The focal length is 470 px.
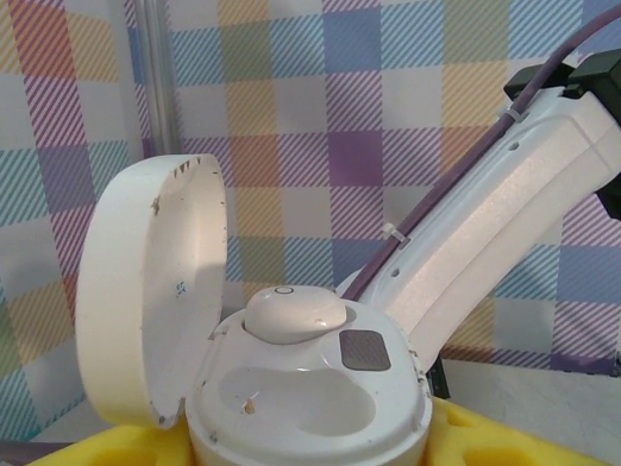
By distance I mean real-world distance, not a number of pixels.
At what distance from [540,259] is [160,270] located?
2.379ft

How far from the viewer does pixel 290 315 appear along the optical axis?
3.31 inches

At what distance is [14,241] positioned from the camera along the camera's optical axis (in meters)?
0.57

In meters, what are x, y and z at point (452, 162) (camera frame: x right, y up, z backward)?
(0.215, 0.107, -0.712)

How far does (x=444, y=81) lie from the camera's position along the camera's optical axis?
691 millimetres

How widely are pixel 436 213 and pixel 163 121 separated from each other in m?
0.66

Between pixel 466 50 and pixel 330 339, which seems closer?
pixel 330 339

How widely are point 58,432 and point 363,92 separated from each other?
2.074ft

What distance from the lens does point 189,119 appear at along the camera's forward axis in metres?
0.83

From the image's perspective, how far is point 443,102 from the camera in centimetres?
69.8

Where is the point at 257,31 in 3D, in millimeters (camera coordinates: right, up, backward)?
(-85, 322, -755)

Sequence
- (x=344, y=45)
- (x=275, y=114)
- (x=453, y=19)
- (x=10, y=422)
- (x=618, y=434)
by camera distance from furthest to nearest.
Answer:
(x=275, y=114) > (x=344, y=45) > (x=453, y=19) > (x=10, y=422) > (x=618, y=434)

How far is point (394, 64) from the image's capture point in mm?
707

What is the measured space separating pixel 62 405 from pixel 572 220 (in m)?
0.77

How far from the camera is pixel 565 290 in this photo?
0.70 m

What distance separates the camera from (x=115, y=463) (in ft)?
0.22

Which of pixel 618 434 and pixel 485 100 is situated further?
pixel 485 100

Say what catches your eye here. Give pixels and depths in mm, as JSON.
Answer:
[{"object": "plaid wall", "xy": [408, 83], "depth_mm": 707}, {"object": "open charging case", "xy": [313, 428], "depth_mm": 63}]
